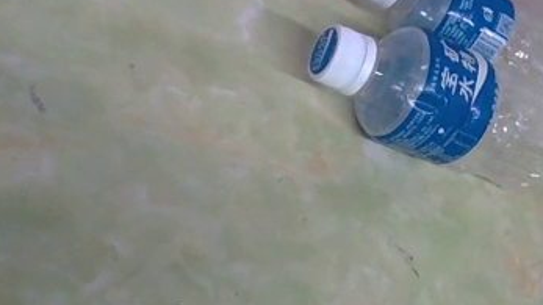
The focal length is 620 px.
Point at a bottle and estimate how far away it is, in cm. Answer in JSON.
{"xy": [434, 100], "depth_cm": 29.4}
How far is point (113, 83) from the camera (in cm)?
26.0
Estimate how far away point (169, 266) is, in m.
0.236
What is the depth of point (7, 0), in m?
0.250
